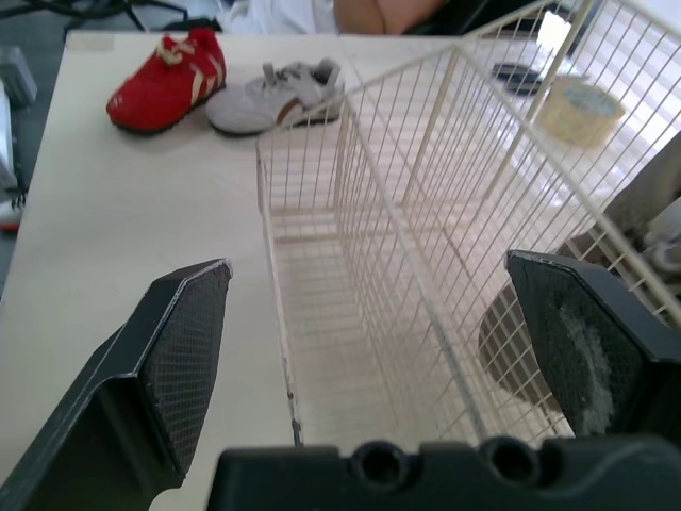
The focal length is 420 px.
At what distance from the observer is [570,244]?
0.210 meters

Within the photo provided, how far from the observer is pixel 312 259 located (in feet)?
1.243

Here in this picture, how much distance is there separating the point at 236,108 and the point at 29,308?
0.897ft

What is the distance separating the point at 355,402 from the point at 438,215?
205mm

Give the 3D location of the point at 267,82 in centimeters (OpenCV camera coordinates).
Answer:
(-8.3, -19.2, 46.5)

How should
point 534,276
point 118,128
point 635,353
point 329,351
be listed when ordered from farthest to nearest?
point 118,128, point 329,351, point 534,276, point 635,353

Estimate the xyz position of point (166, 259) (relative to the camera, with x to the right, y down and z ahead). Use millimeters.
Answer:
(-151, 5, 357)

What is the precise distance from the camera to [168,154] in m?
0.440

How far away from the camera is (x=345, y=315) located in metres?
0.346

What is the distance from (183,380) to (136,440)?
0.012 m

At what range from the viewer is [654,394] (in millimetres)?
59

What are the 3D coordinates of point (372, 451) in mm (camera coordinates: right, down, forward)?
(4, 24, 49)

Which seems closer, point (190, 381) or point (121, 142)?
point (190, 381)

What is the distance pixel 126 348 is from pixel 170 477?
0.98 inches

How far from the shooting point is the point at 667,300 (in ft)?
0.497

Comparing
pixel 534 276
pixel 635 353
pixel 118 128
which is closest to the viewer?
pixel 635 353

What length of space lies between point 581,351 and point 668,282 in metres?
0.116

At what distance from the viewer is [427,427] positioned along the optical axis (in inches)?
11.55

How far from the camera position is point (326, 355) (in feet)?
1.053

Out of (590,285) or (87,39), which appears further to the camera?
(87,39)

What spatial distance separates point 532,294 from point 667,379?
34 mm

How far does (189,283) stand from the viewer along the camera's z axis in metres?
0.078
